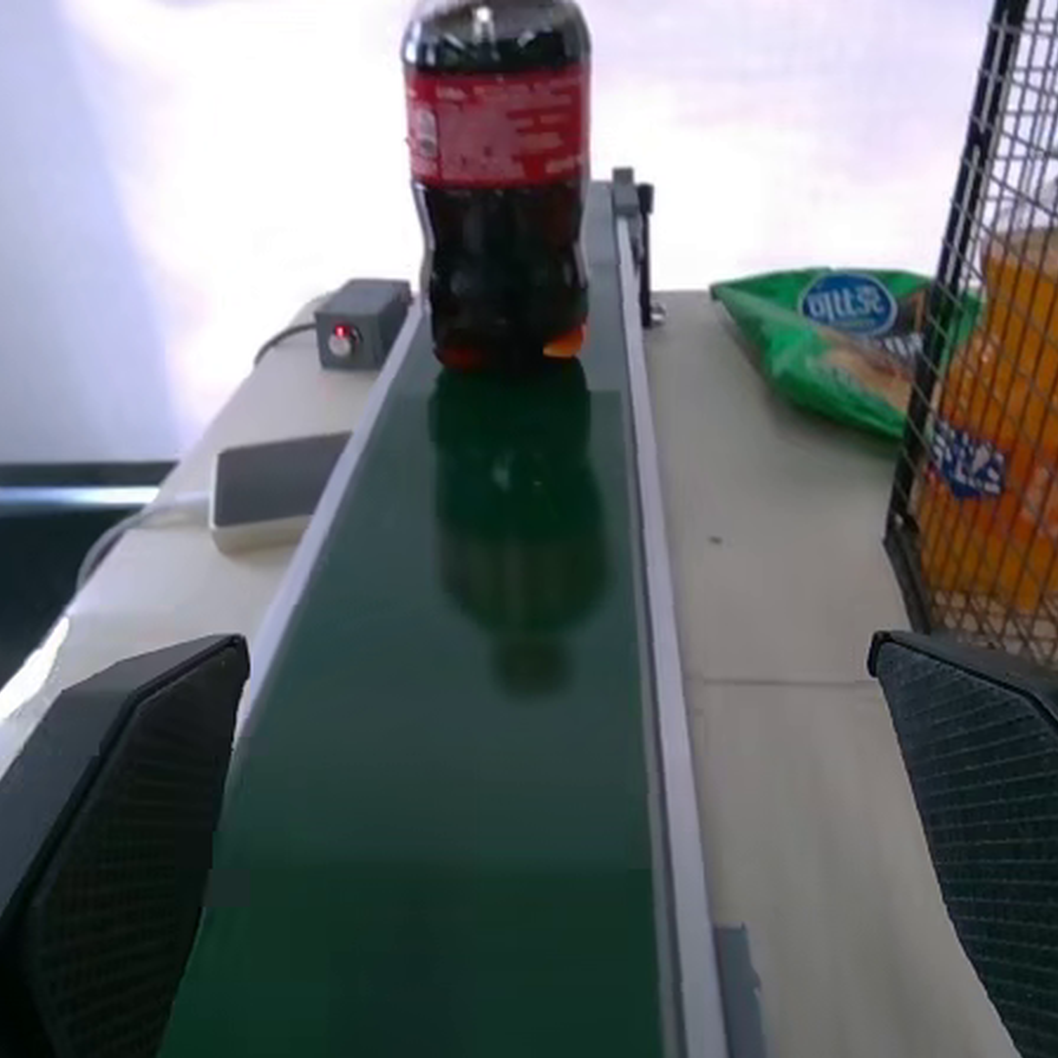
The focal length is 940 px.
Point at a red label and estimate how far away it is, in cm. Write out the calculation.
Pixel: (485, 131)
Edge pixels: (410, 131), (590, 125)
Span in pixels = √((590 - 410)² + (131 - 125)²) = 180 px
Physical span ≈ 6.0 cm
Distance = focal length · physical span / span in pixels = 940 · 6.0 / 180 = 31.3 cm
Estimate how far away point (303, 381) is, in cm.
55.5
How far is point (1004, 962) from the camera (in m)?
0.078
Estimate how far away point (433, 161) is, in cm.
30.9
